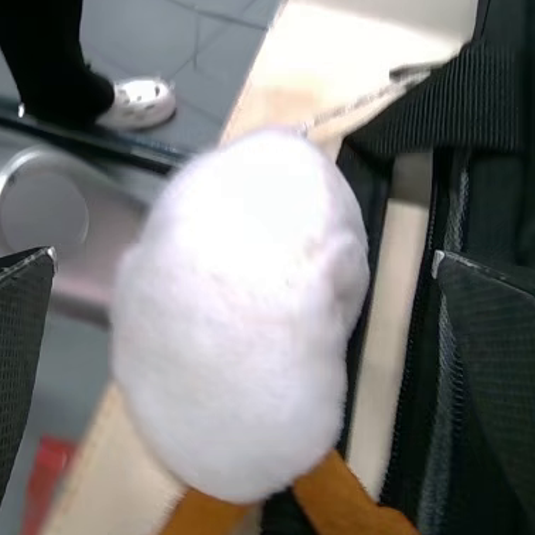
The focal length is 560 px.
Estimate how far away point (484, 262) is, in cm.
9.4
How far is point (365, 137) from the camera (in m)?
0.166
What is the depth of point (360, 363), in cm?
14.3
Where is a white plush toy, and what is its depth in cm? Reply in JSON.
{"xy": [241, 292], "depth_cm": 10.6}
